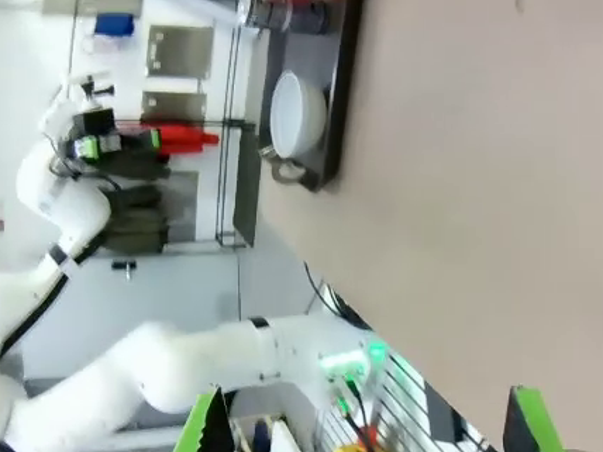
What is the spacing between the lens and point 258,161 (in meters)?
3.926

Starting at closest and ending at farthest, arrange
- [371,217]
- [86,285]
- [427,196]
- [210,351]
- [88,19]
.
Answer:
1. [427,196]
2. [371,217]
3. [210,351]
4. [88,19]
5. [86,285]

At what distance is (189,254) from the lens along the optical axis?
4065 millimetres

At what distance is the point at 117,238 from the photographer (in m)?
3.708

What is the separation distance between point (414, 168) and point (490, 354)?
19.5 cm

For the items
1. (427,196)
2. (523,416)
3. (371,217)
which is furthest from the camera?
(371,217)

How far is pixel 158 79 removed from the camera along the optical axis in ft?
11.474

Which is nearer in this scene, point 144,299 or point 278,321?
point 278,321

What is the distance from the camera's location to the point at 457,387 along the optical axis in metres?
0.427

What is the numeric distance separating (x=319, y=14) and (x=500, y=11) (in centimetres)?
31.6

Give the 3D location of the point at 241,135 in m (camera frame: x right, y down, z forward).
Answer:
(-0.475, -0.705, 3.954)

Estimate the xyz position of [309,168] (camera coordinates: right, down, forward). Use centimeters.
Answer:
(1.0, -8.2, 72.1)

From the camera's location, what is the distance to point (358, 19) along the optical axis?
0.585m

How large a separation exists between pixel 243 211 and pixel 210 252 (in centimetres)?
42.4

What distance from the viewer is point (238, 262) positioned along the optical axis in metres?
4.250

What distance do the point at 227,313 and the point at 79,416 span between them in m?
3.687

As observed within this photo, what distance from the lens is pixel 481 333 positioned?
0.398 m

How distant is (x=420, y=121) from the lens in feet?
1.567

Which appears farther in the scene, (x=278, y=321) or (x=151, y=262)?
(x=151, y=262)

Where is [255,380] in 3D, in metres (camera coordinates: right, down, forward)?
(-0.081, 0.260, 0.836)

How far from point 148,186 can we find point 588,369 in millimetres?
3908

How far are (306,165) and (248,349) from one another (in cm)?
32.3

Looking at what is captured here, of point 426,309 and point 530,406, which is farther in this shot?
point 426,309
